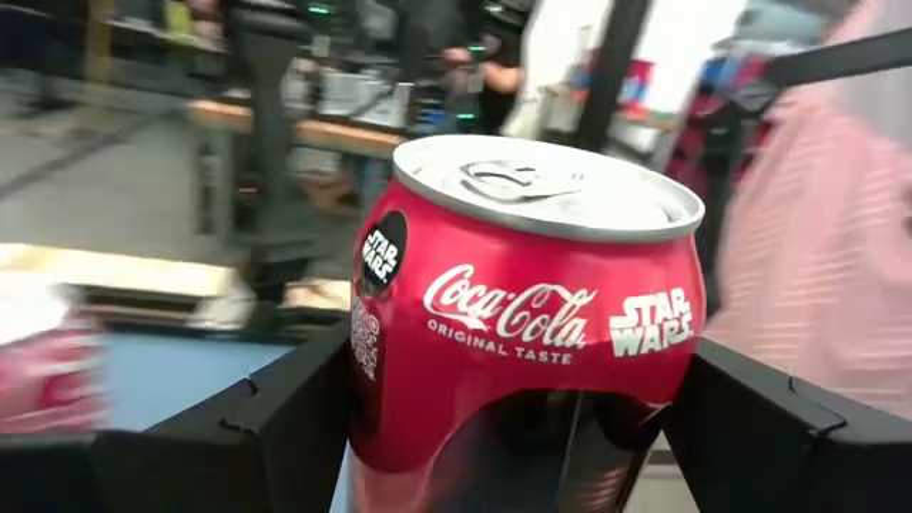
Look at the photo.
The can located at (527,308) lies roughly 4cm from the fingertips.
